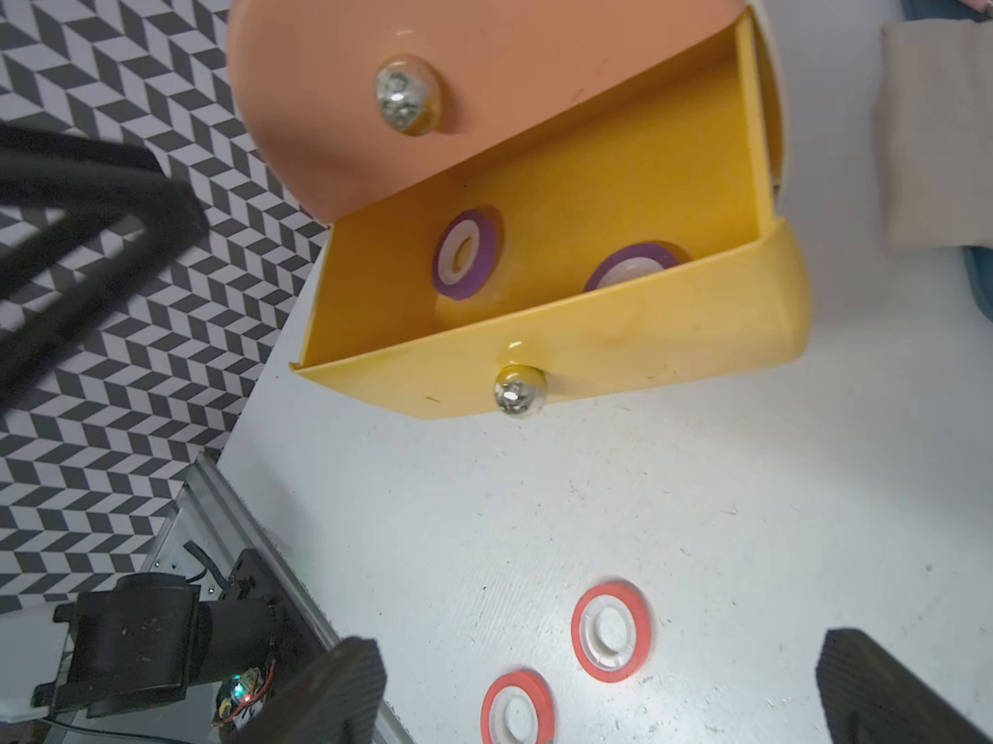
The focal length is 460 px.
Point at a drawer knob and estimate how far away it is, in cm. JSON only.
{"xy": [520, 383], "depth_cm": 18.6}
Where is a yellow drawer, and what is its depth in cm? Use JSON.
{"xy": [648, 164], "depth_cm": 23.9}
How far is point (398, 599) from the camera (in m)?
0.36
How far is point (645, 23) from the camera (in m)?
0.14
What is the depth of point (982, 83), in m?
0.25
